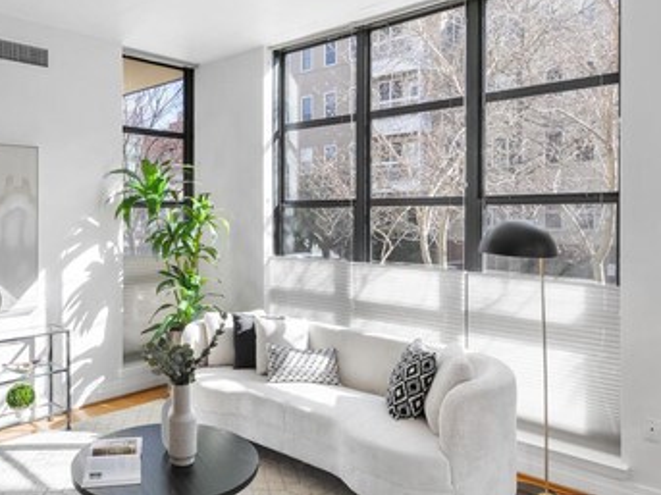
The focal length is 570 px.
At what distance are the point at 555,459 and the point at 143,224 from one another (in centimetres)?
344

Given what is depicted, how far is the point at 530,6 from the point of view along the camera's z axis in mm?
3765

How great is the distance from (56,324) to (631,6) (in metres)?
4.14

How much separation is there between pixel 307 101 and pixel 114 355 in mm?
2684

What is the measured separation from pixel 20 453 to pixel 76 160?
2.16 metres

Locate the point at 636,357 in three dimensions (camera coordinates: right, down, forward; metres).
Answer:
(1.53, 0.56, 3.34)

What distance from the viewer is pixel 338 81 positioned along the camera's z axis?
15.1 feet

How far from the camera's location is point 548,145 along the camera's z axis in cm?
370

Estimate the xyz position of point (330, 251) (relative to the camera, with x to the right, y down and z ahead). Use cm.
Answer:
(-4, 3, 468)

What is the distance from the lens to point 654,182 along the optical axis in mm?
3286

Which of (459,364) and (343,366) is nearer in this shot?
(459,364)

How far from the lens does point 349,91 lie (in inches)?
178

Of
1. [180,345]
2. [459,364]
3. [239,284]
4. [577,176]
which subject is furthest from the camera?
[239,284]

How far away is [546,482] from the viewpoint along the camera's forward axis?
11.4 ft

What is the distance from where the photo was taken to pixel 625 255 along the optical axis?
11.1 feet

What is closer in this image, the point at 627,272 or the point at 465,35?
the point at 627,272

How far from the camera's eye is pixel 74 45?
4.08 m

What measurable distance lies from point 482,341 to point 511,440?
0.99 m

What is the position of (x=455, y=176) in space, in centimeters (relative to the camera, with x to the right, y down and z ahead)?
(79, -48, 404)

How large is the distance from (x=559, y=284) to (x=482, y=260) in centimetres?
47

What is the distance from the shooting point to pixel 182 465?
2.49 meters

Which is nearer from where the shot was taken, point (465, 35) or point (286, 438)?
point (286, 438)

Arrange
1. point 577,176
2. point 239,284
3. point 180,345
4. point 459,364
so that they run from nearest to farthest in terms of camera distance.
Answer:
point 180,345
point 459,364
point 577,176
point 239,284
